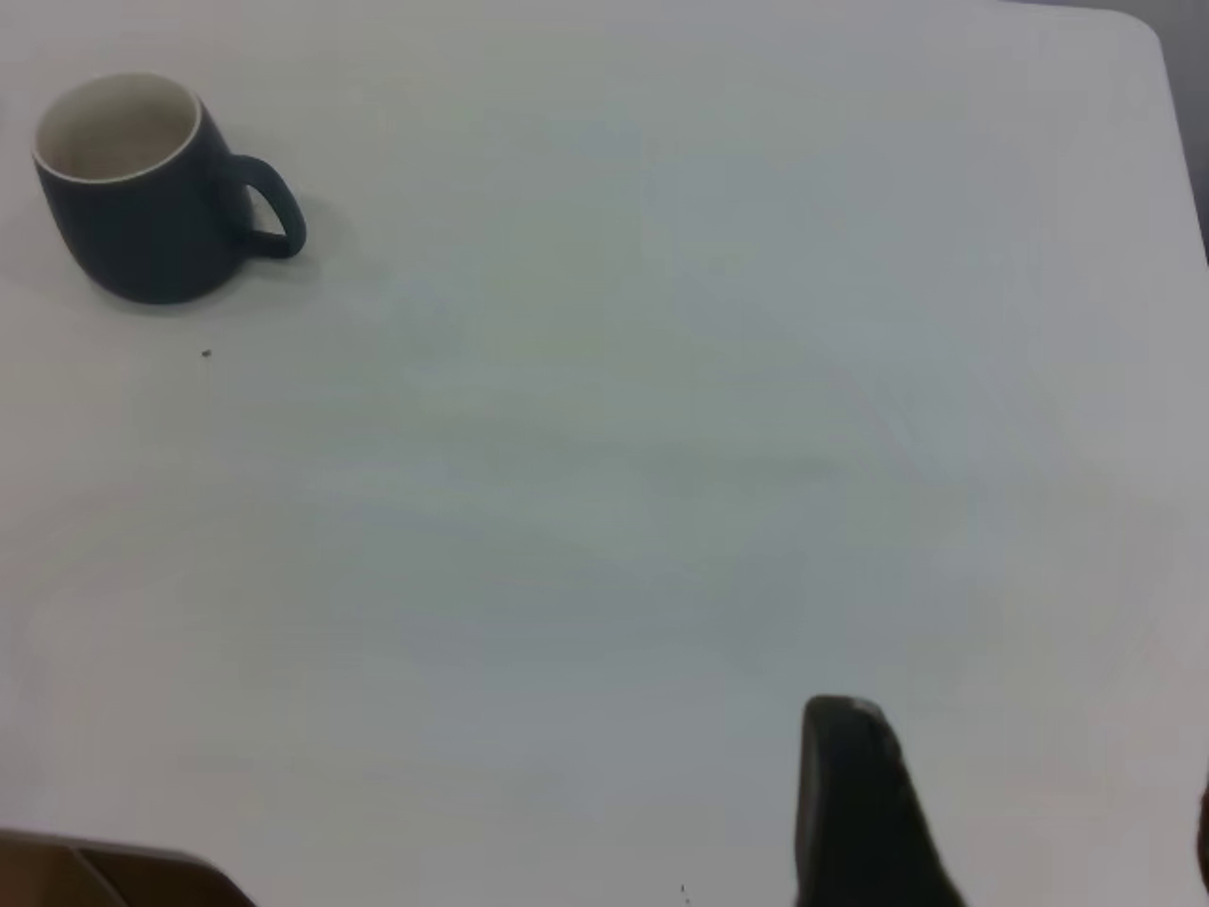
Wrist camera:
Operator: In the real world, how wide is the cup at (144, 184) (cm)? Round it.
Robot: 9 cm
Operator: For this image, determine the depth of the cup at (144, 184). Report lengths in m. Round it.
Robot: 0.54 m
